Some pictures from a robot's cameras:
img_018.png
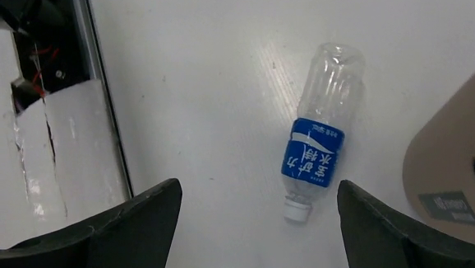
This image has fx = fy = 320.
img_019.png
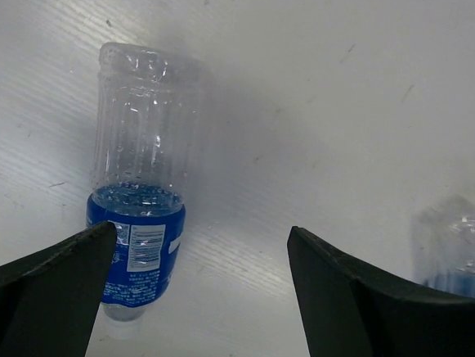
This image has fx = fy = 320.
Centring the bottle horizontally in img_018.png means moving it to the left.
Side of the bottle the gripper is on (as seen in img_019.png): right
